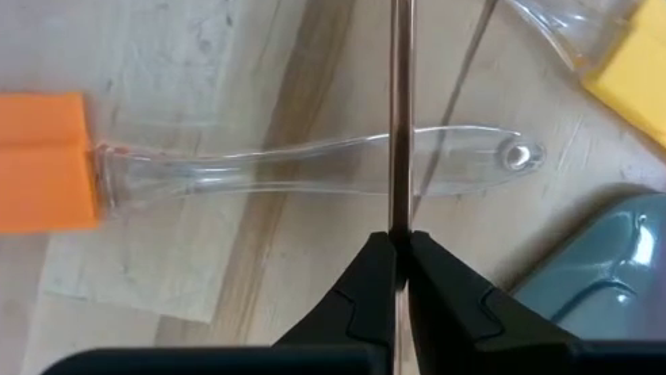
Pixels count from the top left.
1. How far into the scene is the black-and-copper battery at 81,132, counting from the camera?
not visible
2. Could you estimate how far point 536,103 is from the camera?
11.8 centimetres
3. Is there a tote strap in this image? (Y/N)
N
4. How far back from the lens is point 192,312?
12.1 centimetres
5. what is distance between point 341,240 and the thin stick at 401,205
1.9 centimetres
